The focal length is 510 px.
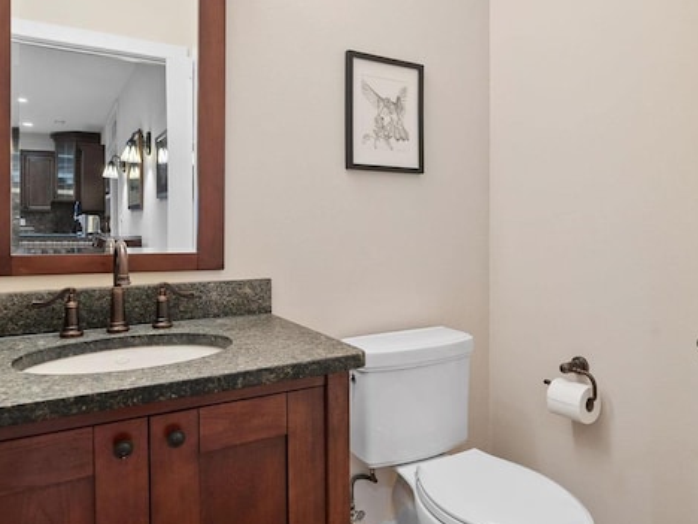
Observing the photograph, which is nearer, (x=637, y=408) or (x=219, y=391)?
(x=219, y=391)

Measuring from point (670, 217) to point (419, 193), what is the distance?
813 mm

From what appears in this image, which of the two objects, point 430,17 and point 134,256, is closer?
point 134,256

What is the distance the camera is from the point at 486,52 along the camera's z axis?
2025 mm

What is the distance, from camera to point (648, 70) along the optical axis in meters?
1.47

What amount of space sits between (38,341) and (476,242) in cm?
152

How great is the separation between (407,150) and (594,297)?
82 cm

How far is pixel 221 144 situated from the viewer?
152 centimetres

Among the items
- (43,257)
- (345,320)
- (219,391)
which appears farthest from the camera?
(345,320)

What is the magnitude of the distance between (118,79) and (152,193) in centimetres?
33

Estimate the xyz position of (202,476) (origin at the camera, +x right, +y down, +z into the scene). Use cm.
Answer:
(-27, 40, 97)

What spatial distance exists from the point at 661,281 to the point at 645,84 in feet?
1.92

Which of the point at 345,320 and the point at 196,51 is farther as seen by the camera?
the point at 345,320

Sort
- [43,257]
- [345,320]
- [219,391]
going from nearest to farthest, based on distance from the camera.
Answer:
1. [219,391]
2. [43,257]
3. [345,320]

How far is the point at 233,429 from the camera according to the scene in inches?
39.1

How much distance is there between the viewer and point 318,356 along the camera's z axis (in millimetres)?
1079

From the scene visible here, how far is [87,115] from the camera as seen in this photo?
1.39 metres

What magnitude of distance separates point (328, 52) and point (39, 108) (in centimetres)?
88

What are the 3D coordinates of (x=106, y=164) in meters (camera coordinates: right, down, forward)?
(-0.68, -0.27, 1.43)

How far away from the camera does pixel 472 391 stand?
6.77 ft

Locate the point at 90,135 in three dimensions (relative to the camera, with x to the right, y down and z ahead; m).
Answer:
(-0.72, -0.35, 1.41)

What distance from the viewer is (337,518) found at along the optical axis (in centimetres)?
110

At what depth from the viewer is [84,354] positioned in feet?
4.10
